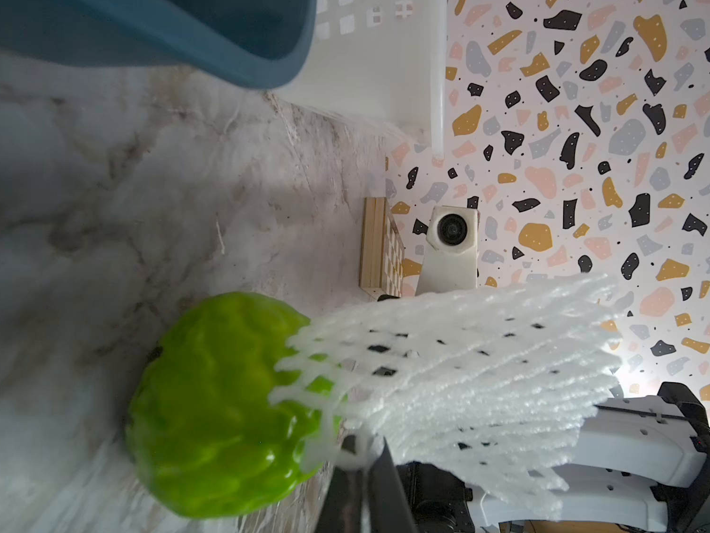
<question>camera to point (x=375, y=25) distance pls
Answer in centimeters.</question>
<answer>14 cm from the camera.</answer>
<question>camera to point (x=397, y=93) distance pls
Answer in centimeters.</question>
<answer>14 cm from the camera.</answer>
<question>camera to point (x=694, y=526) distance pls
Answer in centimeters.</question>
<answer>26 cm from the camera.</answer>
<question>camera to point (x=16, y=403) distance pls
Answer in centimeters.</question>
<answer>9 cm from the camera.</answer>
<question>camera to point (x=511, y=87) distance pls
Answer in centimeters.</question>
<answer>57 cm from the camera.</answer>
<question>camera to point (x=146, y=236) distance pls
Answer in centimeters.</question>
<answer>12 cm from the camera.</answer>
